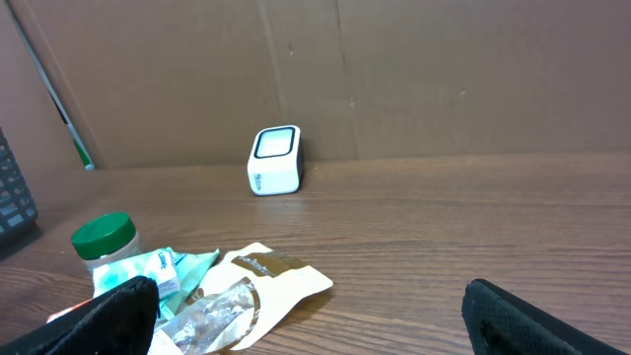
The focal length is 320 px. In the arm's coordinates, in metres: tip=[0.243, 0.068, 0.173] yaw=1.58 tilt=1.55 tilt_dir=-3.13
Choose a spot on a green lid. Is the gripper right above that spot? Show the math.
Green lid: at (105, 235)
Where the gripper would land: below the image
Offset right in the image ≈ -0.265 m
Offset up in the image ≈ 0.230 m
Image right, in the arm's axes = (cos(yaw), sin(yaw)) = (cos(1.58), sin(1.58)) = (-0.009, 1.000)
Image up, in the arm's axes = (-sin(yaw), cos(yaw)) = (-1.000, -0.009)
Move = offset right × image right + offset up × image up = -0.265 × (-0.009, 1.000) + 0.230 × (-1.000, -0.009) = (-0.228, -0.267) m
Goal = tip + move = (0.243, 0.068) + (-0.228, -0.267) = (0.015, -0.199) m
Length of the move = √((-0.228)² + (-0.267)²) = 0.351 m
Lined up (within 0.02 m)? 0.351 ≥ 0.02, so no
